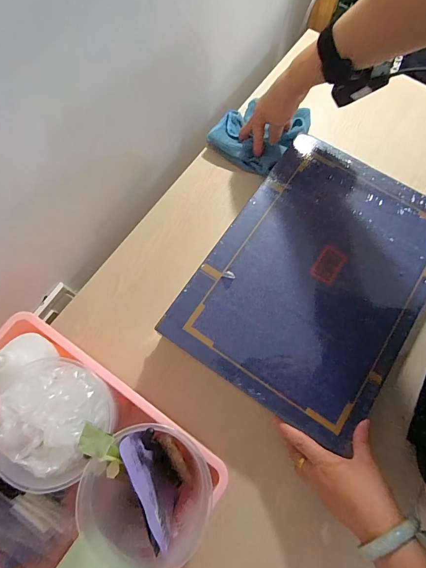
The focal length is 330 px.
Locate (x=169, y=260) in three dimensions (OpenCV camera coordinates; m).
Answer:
(-0.071, -0.039, 0.542)

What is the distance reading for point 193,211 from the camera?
0.56 meters

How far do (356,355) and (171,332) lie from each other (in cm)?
23.9

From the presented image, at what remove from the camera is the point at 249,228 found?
47.7 centimetres

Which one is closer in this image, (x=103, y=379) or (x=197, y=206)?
(x=103, y=379)

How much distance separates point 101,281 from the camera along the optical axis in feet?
1.72

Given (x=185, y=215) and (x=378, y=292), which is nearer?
(x=378, y=292)

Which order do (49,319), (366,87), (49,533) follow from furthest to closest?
(49,319) → (366,87) → (49,533)

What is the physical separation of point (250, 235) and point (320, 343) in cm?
17.5

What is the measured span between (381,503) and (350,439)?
73 millimetres

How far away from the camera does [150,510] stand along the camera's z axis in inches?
11.07

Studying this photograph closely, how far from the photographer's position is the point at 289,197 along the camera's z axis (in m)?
0.49

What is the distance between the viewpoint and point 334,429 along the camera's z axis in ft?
1.28

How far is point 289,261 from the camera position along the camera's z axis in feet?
1.51

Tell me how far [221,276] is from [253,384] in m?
0.15

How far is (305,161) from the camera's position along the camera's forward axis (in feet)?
1.68

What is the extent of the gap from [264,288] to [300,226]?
0.349 ft

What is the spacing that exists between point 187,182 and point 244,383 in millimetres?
356

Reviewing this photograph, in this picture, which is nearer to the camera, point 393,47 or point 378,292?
point 393,47

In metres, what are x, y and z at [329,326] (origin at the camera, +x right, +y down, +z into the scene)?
(0.153, 0.056, 0.434)

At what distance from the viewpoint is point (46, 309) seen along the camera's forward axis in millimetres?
547

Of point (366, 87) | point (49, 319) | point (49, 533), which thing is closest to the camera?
point (49, 533)

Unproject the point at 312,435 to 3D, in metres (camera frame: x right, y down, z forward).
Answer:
(0.118, 0.179, 0.391)
